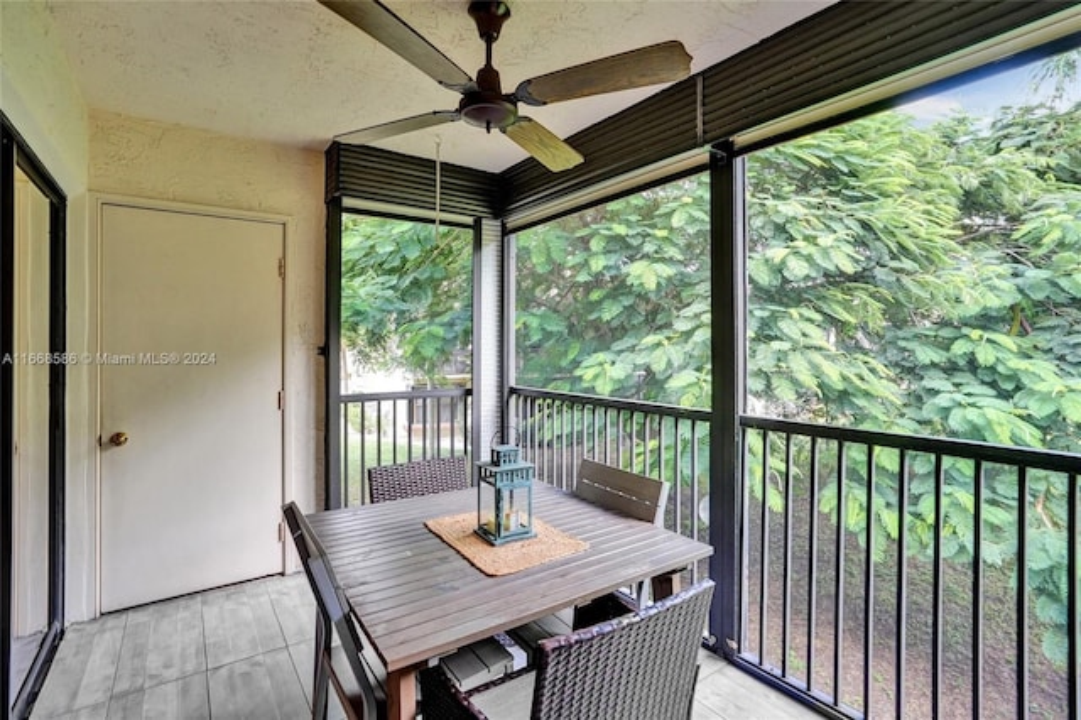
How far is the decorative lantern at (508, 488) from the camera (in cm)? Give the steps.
Edge pixels: (504, 443), (505, 544)
Real size ≈ 33.4 cm
Size in the image = √((505 − 504)² + (544 − 443)²) = 101 px
Focal length ≈ 510 px
Depth = focal length × real size ÷ size in the image = 510 × 33.4 ÷ 101 = 168.7 cm
